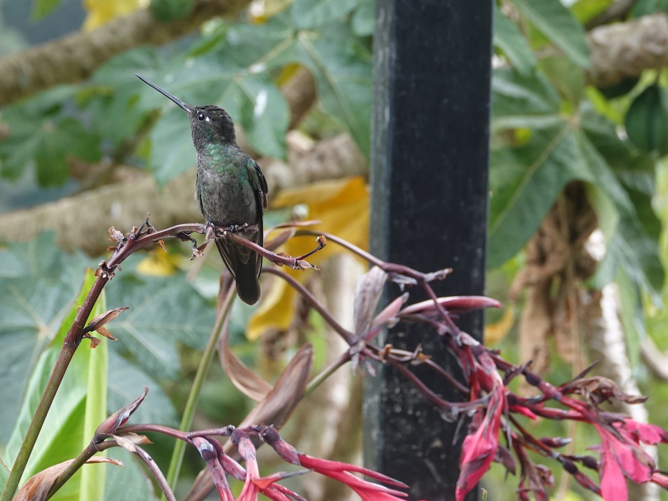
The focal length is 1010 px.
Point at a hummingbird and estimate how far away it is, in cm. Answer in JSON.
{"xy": [227, 190], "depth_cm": 50.5}
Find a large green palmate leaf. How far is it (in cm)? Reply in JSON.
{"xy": [255, 89], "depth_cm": 75.0}
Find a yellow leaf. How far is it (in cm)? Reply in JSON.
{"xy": [335, 221], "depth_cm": 87.5}
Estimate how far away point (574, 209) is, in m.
0.885
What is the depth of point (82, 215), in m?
1.086
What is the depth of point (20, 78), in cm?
121.5
